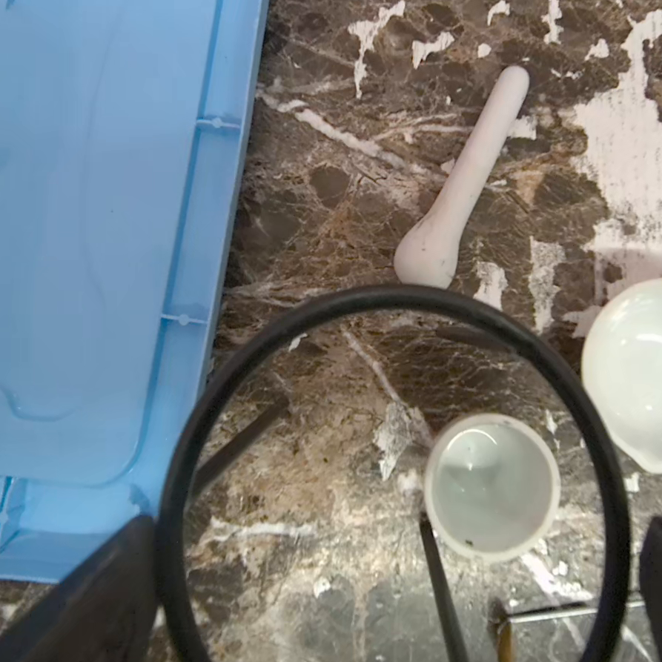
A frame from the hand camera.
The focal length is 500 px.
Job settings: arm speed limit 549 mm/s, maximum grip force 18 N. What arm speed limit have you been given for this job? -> My arm speed limit for this job is 549 mm/s.
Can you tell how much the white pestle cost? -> Can't tell from a photo.
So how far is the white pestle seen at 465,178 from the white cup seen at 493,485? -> 4 inches.
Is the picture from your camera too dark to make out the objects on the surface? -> No, the scene is lit well enough to make out the objects clearly.
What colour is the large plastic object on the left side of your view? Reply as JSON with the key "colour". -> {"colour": "blue"}
